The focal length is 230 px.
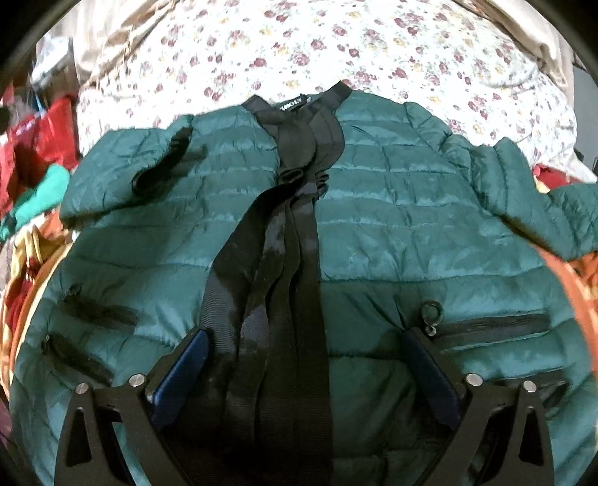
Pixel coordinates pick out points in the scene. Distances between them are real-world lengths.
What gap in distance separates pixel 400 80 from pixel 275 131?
23.4cm

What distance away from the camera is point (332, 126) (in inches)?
9.04

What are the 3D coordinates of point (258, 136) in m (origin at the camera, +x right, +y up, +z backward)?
(-0.051, 0.153, -0.245)

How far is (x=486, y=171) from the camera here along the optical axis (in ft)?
0.53

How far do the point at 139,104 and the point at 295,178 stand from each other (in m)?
0.55

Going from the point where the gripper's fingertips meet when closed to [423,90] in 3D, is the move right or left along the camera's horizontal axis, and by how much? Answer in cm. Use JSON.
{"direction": "right", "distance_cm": 19.8}

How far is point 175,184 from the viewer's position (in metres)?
0.21

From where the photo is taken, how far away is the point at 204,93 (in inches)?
13.38

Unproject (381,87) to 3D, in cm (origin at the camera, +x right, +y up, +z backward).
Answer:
(12.9, 27.8, -27.0)

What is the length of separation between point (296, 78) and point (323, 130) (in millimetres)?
170

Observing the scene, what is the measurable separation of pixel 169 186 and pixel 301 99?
20.6cm

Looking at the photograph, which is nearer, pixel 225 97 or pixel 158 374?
pixel 158 374

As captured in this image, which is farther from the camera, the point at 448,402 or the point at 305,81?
the point at 305,81

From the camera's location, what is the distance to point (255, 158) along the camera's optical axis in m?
0.22

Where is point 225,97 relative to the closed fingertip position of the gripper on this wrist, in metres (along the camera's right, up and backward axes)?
(-0.139, 0.343, -0.203)

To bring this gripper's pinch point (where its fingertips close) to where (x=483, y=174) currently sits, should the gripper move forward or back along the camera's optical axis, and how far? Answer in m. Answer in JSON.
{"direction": "forward", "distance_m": 0.032}

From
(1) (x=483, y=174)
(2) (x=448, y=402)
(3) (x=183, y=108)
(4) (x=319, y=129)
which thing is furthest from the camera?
(3) (x=183, y=108)

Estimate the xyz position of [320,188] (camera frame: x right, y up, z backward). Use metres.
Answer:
(0.016, 0.061, -0.182)

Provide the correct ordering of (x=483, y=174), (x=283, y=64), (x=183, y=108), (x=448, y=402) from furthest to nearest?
(x=183, y=108) → (x=283, y=64) → (x=483, y=174) → (x=448, y=402)

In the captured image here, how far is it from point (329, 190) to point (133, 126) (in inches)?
21.72

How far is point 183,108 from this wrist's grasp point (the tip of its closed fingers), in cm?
49.1

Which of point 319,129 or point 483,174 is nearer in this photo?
point 483,174

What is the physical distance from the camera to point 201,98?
344 mm

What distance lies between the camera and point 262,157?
0.22m

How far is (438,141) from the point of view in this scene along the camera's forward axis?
197mm

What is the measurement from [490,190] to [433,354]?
0.18m

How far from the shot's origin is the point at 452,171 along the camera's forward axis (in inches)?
7.00
